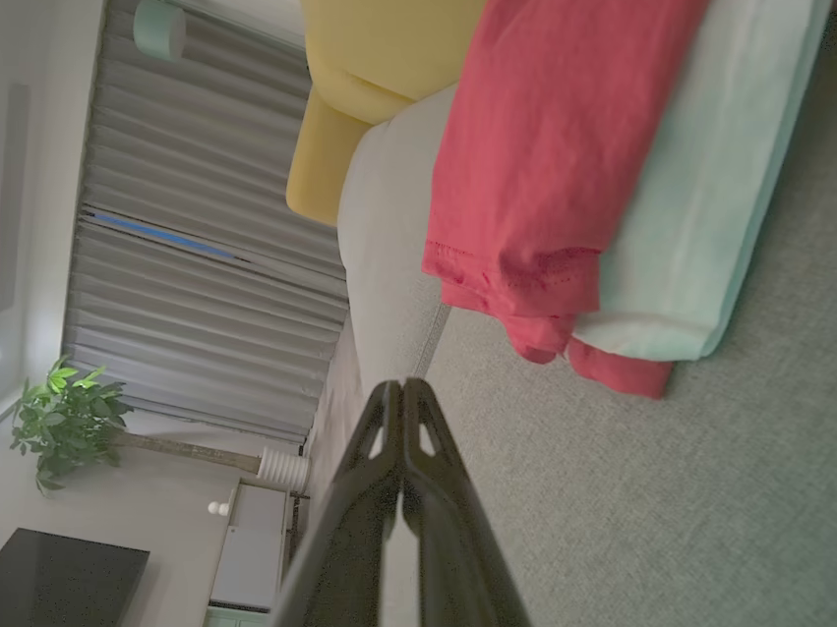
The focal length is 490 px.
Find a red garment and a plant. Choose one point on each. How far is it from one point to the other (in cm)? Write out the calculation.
Red garment: at (586, 28), depth ~ 15.9 cm
Plant: at (70, 427), depth ~ 303.7 cm
Offset in the image plane ~ 220.3 cm
Depth offset = 303.7 - 15.9 = 287.8 cm
Distance = sqrt(offset in the image plane**2 + depth offset**2) = sqrt(220.3**2 + 287.8**2) = 362.4 cm
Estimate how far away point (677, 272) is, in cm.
15.3
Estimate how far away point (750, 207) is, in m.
0.139
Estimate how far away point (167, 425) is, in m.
3.982
